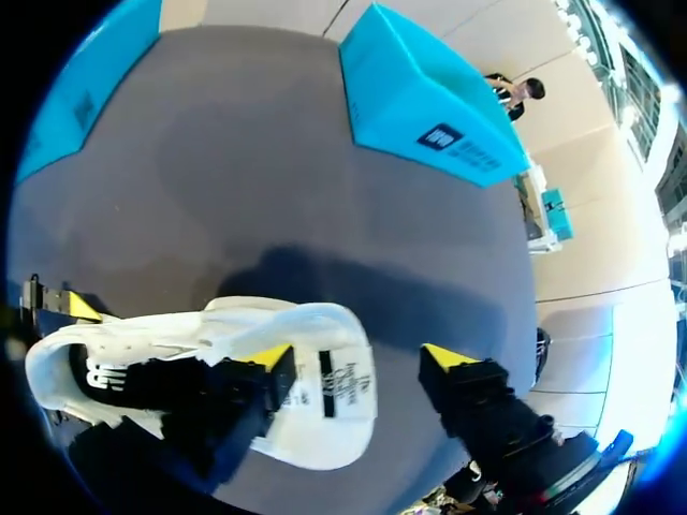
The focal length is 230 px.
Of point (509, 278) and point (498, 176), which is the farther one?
point (509, 278)

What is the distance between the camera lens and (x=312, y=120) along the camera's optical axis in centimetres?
25.6

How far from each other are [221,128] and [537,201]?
1894 mm

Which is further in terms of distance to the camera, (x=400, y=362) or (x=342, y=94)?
(x=342, y=94)

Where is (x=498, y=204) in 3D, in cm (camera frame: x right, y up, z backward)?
(37.3, 15.9, -50.7)

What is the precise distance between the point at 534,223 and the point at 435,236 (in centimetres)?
160.6

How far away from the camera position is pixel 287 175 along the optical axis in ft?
0.751

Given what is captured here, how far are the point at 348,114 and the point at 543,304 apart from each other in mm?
2153

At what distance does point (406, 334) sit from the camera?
11.01 inches

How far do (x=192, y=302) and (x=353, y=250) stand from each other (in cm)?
18.1

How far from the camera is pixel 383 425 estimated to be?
0.240m

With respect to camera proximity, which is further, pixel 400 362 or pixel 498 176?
pixel 498 176

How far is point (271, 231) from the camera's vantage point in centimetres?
21.3

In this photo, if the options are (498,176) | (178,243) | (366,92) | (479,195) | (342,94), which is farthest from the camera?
(479,195)

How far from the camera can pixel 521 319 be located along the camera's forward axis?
19.66 inches

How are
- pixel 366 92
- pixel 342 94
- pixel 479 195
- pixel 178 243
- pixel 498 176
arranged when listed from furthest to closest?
1. pixel 479 195
2. pixel 498 176
3. pixel 342 94
4. pixel 366 92
5. pixel 178 243

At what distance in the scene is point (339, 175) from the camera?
26.4cm

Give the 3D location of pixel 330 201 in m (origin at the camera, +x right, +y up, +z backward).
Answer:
(-0.033, 0.072, -0.252)

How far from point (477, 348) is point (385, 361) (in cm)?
21.9

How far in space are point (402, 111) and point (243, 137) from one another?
18.8cm

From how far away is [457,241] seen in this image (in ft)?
1.210

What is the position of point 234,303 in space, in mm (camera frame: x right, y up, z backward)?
(-109, -34, -176)

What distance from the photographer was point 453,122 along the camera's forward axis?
0.240m
